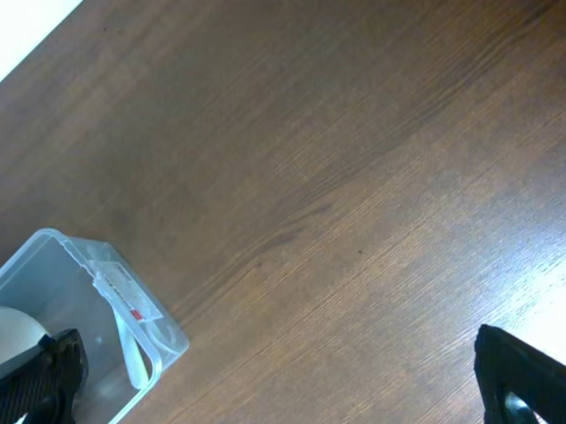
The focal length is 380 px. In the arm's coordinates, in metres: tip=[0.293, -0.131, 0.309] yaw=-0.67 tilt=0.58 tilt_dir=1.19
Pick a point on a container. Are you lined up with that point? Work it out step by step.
Container: at (67, 282)
Where the gripper would land: (327, 280)
Gap right in the picture ≈ -0.311 m
Gap up in the picture ≈ -0.007 m
Picture right, in the arm's axes = (cos(yaw), sin(yaw)) = (cos(-0.67), sin(-0.67)) = (0.784, -0.621)
Picture up, in the arm's axes = (-sin(yaw), cos(yaw)) = (0.621, 0.784)
Move = gap right × picture right + gap up × picture up = -0.311 × (0.784, -0.621) + (-0.007) × (0.621, 0.784) = (-0.248, 0.188) m
Target = tip + move = (0.293, -0.131) + (-0.248, 0.188) = (0.045, 0.057) m
Length of the move = √((-0.248)² + 0.188²) = 0.311 m
Lined up (within 0.02 m)? 0.311 ≥ 0.02, so no
